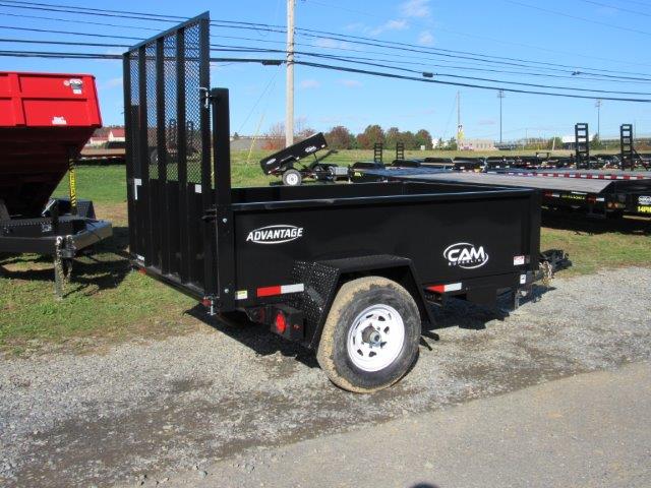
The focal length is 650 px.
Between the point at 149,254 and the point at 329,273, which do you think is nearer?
the point at 329,273

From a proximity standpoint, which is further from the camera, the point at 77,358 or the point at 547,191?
the point at 547,191

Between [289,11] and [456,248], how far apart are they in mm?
23478

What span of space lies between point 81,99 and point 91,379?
13.2ft

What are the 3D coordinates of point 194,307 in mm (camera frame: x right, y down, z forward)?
(-1458, 709, 7301)

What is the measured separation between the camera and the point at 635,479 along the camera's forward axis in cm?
368

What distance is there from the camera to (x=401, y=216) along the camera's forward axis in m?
5.32

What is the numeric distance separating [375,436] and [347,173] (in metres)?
22.2

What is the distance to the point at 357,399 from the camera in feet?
16.0

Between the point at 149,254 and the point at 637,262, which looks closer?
the point at 149,254

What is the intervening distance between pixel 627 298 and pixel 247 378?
17.4 ft

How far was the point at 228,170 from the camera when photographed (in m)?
4.55

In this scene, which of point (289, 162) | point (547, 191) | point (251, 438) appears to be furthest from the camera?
point (289, 162)

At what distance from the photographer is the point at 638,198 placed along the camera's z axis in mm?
12961

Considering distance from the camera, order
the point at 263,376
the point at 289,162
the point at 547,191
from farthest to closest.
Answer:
the point at 289,162
the point at 547,191
the point at 263,376

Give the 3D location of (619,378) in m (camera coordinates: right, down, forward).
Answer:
(2.39, 1.10, 5.32)

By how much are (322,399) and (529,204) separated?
111 inches

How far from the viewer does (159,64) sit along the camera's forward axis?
5250mm

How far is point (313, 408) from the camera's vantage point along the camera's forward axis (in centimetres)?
469

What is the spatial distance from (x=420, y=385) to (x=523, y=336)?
188 cm

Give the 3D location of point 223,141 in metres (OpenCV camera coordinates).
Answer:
(-0.70, -0.70, 4.48)

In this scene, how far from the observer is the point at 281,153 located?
2470cm

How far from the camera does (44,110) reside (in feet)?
24.8
